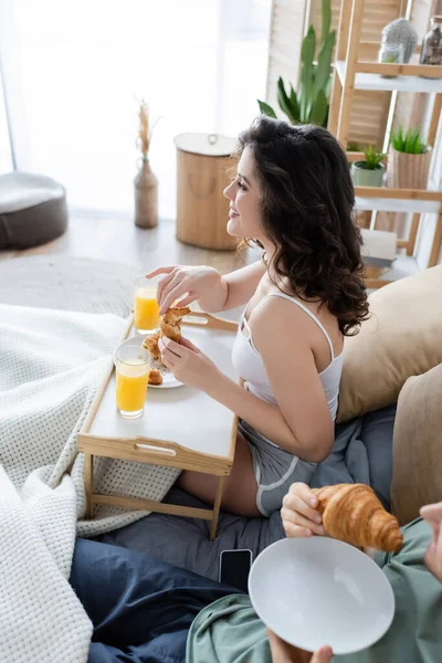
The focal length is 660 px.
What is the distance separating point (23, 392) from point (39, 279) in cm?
146

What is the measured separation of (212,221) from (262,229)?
6.40 feet

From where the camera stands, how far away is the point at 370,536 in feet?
2.92

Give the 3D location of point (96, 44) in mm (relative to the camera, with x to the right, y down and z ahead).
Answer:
(-634, -1463, 3385)

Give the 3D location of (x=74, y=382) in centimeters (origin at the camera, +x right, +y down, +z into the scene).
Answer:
(-35, 12, 161)

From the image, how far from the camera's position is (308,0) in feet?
10.2

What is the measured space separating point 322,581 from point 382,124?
107 inches

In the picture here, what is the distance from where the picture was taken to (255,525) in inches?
55.0

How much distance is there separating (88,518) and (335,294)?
693 millimetres

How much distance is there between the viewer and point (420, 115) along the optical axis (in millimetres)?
2834

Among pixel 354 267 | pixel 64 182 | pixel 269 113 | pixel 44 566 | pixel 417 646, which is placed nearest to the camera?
pixel 417 646

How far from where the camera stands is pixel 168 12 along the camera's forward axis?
10.7ft

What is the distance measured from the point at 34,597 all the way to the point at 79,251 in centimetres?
241

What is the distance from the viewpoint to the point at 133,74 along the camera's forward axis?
3443mm

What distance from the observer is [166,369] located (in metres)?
1.49

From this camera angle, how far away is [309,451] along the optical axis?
53.3 inches

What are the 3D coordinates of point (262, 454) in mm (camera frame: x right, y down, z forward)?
(89, 265, 1426)

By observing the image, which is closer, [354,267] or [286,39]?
[354,267]

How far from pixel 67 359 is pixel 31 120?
2335 mm

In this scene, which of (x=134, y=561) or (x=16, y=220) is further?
(x=16, y=220)

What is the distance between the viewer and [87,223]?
365 cm

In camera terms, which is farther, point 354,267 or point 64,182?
point 64,182

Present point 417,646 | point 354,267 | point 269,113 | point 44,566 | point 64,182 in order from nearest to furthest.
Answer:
point 417,646 < point 44,566 < point 354,267 < point 269,113 < point 64,182
